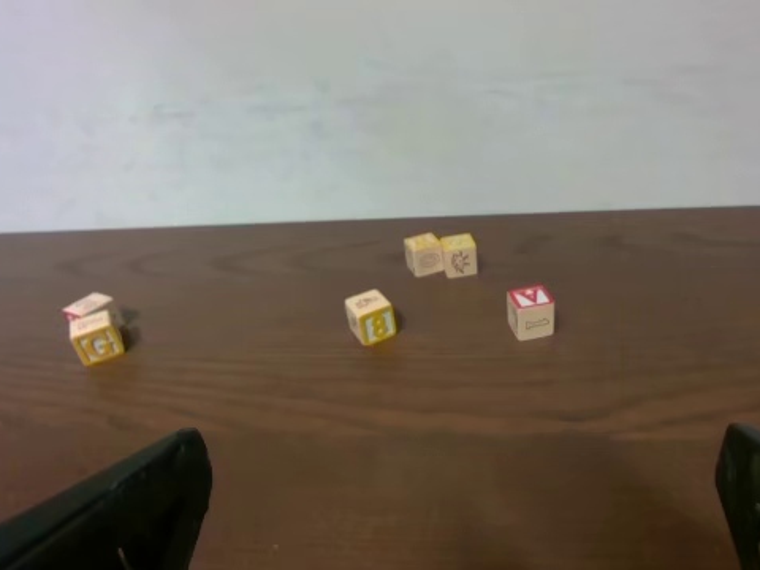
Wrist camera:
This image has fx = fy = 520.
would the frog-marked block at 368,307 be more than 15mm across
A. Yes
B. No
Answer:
A.
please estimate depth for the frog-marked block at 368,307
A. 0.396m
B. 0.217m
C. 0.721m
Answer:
A.
